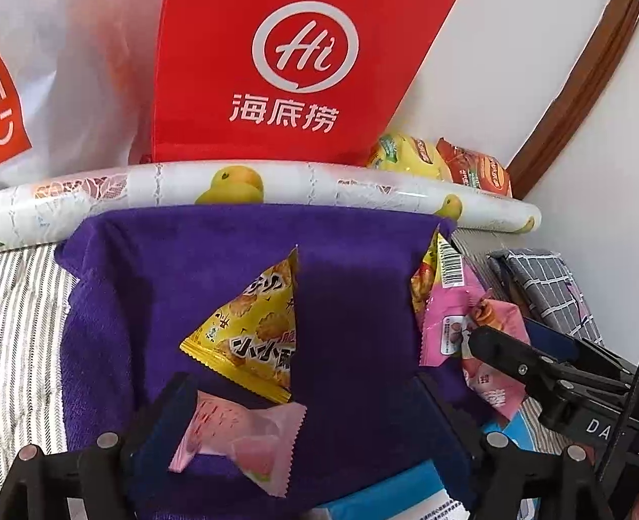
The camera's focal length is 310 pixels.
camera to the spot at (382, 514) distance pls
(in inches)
Roughly 4.1 inches from the viewpoint.
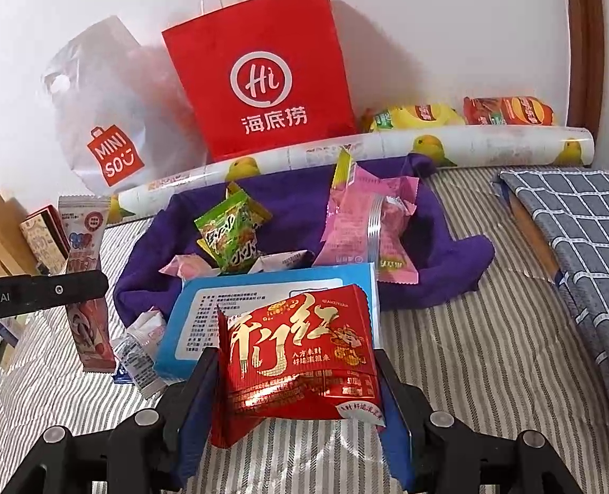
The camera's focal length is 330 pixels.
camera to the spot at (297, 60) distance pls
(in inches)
Roughly 15.0 inches from the viewpoint.
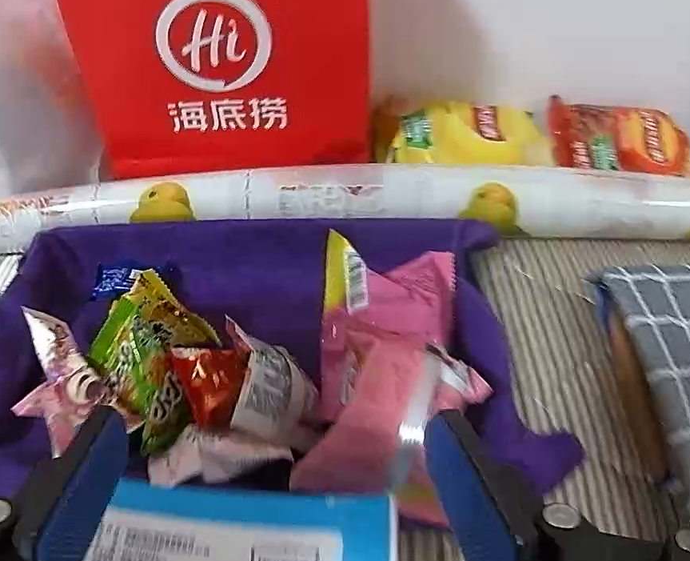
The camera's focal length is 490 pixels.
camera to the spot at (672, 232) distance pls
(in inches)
Roughly 15.1 inches from the viewpoint.
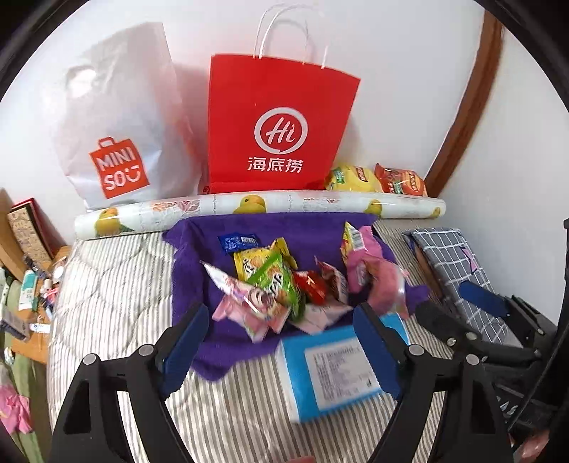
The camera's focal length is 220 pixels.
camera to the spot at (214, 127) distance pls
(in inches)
Roughly 11.0 inches from the viewpoint.
